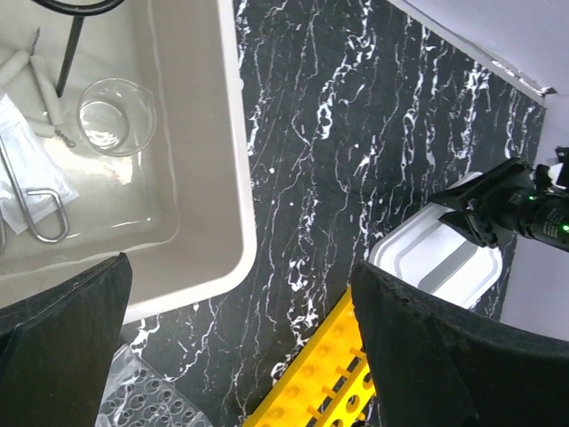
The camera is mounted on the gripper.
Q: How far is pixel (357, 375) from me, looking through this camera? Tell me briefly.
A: Looks like 16.9 inches.
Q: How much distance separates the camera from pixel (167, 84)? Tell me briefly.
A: Estimated at 12.1 inches.
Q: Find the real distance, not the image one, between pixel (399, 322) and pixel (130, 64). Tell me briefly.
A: It's about 12.7 inches.
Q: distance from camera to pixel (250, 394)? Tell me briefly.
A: Around 18.1 inches.
